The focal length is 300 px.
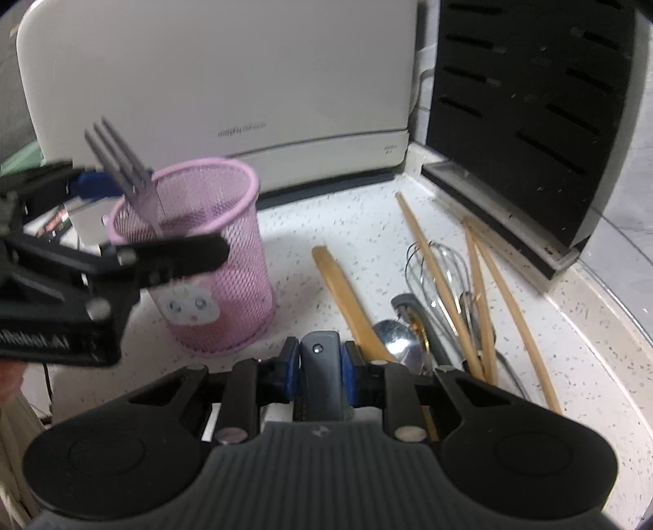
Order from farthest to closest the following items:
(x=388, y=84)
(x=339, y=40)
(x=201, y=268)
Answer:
(x=388, y=84) > (x=339, y=40) > (x=201, y=268)

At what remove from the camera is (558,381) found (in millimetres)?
162

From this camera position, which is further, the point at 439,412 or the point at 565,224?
the point at 565,224

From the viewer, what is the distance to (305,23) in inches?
7.69

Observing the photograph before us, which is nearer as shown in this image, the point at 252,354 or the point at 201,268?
the point at 201,268

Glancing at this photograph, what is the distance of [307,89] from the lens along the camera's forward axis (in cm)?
24.3

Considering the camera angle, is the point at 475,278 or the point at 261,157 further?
the point at 261,157

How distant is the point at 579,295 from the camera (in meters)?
0.183

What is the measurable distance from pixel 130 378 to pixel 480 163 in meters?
0.304

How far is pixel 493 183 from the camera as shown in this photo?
0.201 metres

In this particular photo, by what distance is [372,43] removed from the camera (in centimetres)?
22.9

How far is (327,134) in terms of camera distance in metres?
0.284

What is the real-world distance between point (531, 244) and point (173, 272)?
0.736ft

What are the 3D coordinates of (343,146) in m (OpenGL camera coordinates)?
(0.021, 0.134, -0.301)

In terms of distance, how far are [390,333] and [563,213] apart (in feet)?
0.462

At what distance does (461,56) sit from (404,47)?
0.098 meters

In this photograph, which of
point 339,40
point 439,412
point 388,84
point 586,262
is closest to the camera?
point 439,412

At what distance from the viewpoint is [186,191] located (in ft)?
0.588

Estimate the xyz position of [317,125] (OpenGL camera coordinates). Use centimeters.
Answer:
(-0.6, 14.5, -27.2)

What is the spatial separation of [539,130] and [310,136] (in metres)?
0.207

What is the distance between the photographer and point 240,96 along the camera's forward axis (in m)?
0.222

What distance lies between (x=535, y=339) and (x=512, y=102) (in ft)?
0.570

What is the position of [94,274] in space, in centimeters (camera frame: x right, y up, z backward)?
(-7.3, 0.0, -7.7)
